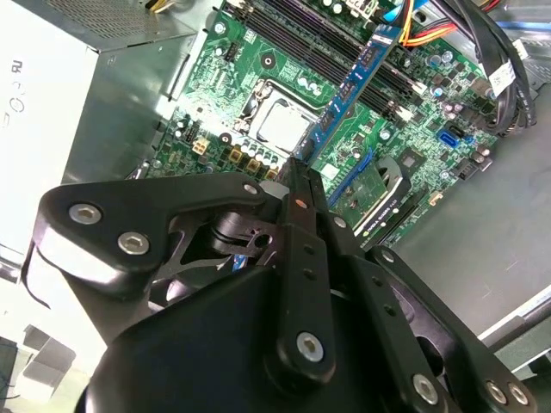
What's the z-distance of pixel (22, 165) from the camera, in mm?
167 mm from the camera.

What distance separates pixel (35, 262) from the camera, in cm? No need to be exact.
Close to 8 cm.

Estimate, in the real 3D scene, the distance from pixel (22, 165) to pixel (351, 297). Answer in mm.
The distance is about 168 mm.

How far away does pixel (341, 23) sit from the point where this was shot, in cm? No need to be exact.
Around 25 cm.

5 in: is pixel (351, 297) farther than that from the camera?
no

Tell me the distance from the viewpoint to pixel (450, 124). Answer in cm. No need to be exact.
I'd say 28 cm.

